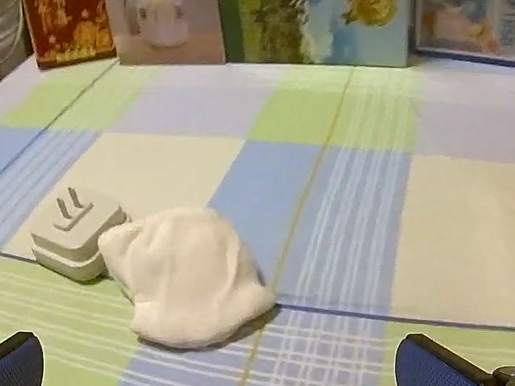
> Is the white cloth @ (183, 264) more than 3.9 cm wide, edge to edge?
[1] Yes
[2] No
1
